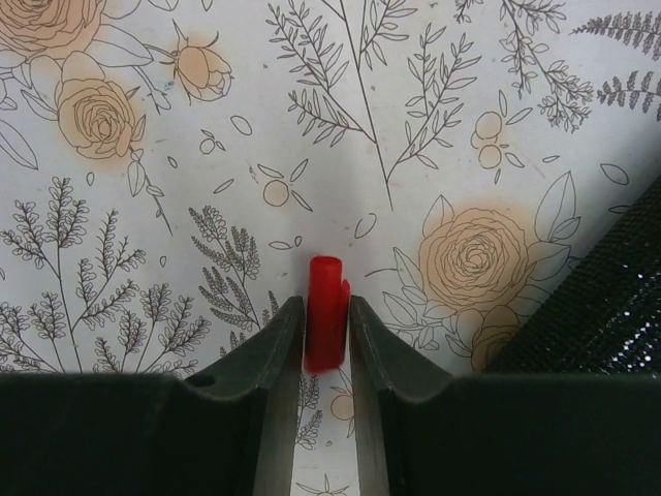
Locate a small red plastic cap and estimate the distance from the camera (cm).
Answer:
(326, 300), 14.1 cm

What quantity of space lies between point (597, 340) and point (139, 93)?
0.17 meters

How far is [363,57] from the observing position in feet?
0.43

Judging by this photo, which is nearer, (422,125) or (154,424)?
(154,424)

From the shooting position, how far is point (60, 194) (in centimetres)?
14.2

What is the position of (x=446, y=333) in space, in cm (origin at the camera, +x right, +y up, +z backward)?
(4.5, -3.1, -15.6)

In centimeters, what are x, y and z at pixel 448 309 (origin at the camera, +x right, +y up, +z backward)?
(4.5, -2.2, -15.4)

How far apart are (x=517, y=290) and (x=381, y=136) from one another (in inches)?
3.03

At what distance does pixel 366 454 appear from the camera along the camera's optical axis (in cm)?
10.6

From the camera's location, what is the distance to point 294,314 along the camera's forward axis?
0.411ft

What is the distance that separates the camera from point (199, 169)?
140 millimetres

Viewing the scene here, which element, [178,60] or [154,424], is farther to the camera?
[178,60]

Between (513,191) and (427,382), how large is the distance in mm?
96

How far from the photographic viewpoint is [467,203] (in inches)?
5.69

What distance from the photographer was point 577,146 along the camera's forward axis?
14.0 cm

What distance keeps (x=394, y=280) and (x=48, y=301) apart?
0.427ft

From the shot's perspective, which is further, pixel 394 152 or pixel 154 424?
pixel 394 152

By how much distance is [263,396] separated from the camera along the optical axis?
71mm
